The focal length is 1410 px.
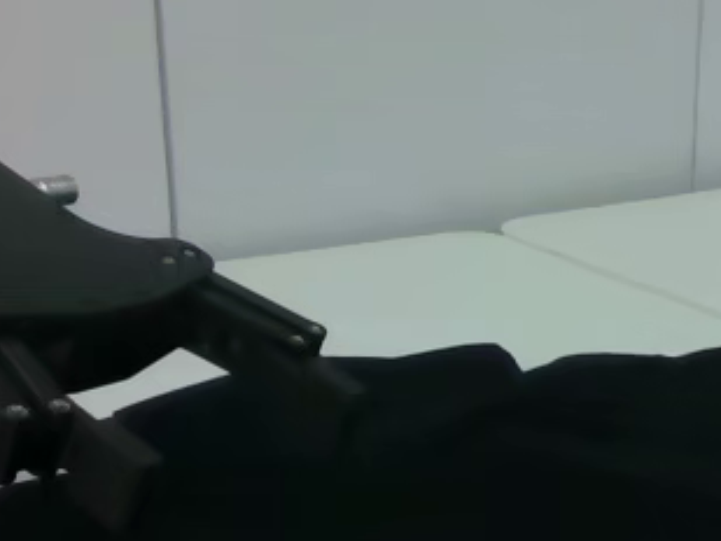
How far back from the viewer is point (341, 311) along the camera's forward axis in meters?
0.736

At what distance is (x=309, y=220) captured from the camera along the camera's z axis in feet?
2.903

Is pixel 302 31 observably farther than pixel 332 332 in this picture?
Yes

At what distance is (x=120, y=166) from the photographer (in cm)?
82.9

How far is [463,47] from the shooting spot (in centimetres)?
89.7

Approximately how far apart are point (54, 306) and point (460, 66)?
1.742ft

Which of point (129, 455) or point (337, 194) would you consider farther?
point (337, 194)

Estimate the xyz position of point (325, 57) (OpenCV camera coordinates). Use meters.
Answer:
(-0.021, -0.129, 0.861)

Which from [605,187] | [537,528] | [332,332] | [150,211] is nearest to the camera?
[537,528]

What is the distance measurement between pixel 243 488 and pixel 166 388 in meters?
0.141

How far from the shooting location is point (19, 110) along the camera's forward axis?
80.0 cm

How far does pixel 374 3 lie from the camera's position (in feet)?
2.838

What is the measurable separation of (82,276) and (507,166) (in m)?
0.544

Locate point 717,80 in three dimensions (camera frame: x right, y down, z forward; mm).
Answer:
(253, -135, 986)

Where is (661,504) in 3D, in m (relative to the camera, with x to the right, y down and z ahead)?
(0.103, 0.081, 0.478)

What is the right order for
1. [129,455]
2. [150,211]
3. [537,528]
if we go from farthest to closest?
[150,211] → [537,528] → [129,455]

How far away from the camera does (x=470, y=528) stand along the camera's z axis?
1.527 ft

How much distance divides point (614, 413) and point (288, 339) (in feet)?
0.587

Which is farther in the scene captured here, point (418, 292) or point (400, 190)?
point (400, 190)

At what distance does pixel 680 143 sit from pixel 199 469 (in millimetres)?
575

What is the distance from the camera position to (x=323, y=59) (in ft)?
2.825

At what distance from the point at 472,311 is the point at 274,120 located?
8.02 inches

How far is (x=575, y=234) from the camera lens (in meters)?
0.887
